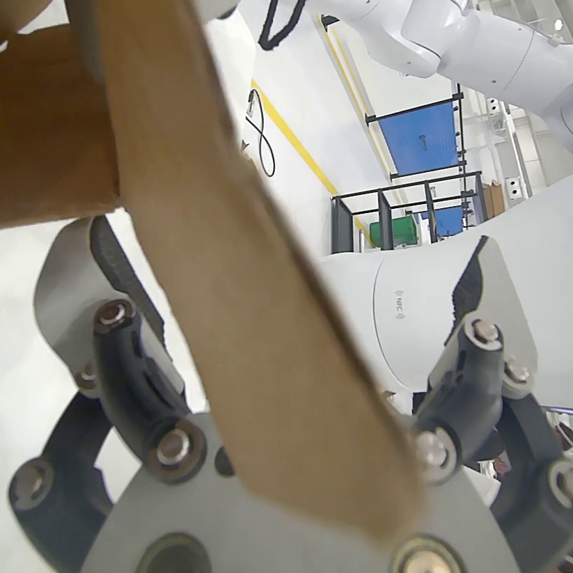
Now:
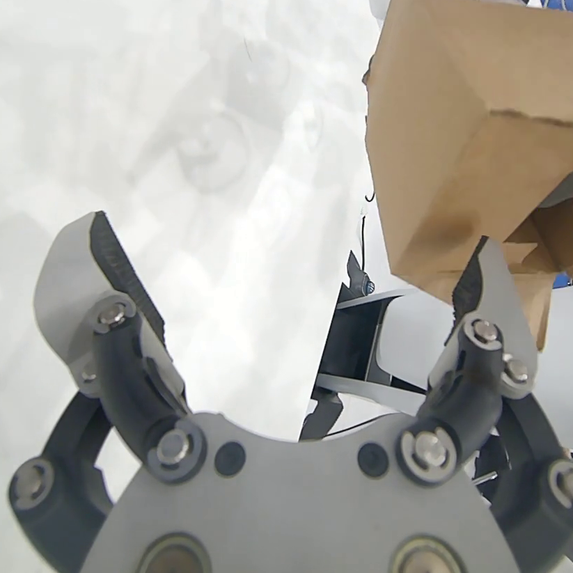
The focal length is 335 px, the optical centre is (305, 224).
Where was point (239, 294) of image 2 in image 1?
hidden
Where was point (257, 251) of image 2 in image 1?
hidden
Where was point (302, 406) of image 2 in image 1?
hidden
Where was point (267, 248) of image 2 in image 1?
hidden
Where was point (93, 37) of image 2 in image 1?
out of view
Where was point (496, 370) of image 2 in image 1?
on the gripper
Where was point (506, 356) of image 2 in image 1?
on the gripper
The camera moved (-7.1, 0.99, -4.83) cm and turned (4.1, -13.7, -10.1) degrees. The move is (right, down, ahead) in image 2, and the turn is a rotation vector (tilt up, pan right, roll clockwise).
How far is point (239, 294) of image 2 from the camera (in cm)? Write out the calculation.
Match in image 1: hidden, so can't triangulate
Depth: about 31.3 cm
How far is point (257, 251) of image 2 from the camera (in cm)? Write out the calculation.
Match in image 1: hidden, so can't triangulate
Depth: about 33.7 cm
